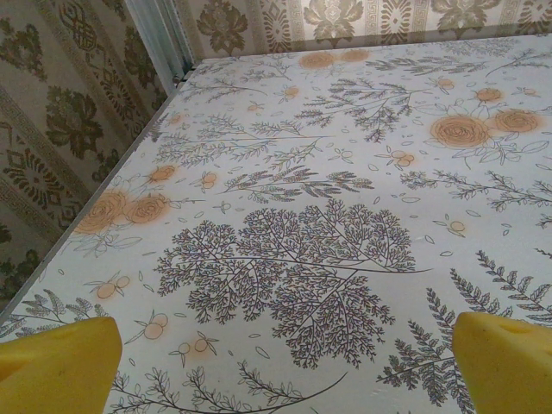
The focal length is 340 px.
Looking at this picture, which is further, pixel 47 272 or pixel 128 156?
pixel 128 156

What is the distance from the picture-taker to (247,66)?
15.21 inches

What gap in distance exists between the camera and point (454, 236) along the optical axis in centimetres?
19.1

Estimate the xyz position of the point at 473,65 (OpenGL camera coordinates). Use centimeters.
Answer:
(18.0, 13.1, -30.8)

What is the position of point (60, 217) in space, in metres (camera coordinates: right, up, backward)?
(-0.212, -0.010, -0.323)

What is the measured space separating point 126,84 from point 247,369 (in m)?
0.365

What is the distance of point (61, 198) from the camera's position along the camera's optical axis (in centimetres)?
32.2

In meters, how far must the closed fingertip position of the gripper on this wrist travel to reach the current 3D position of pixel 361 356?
0.082

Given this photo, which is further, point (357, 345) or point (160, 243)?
point (160, 243)

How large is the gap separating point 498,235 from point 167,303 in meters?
0.193

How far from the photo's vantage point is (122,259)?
0.224m

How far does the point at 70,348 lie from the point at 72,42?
35.3 cm

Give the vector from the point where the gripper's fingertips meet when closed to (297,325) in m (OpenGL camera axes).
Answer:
(0.008, -0.026, -0.079)

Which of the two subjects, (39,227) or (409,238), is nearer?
(409,238)

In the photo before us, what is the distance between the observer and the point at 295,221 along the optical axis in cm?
22.0

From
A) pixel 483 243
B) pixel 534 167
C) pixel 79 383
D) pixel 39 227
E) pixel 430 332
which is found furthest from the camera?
pixel 39 227

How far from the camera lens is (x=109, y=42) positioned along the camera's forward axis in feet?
1.214

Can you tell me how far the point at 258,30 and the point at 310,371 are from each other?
405mm

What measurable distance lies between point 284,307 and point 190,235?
0.280ft

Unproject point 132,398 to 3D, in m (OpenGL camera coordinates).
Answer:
(-0.072, -0.093, -0.162)

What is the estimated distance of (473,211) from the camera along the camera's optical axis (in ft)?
0.658

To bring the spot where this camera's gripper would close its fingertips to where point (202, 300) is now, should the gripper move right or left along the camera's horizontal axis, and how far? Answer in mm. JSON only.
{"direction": "left", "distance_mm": 46}

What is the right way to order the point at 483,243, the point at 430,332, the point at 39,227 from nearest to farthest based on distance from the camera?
the point at 430,332 < the point at 483,243 < the point at 39,227

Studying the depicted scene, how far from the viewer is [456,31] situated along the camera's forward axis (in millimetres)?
376

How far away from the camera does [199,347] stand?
174 mm

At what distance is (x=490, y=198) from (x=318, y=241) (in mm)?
109

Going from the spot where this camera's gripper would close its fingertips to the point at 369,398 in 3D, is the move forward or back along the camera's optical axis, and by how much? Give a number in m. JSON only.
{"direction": "forward", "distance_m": 0.052}
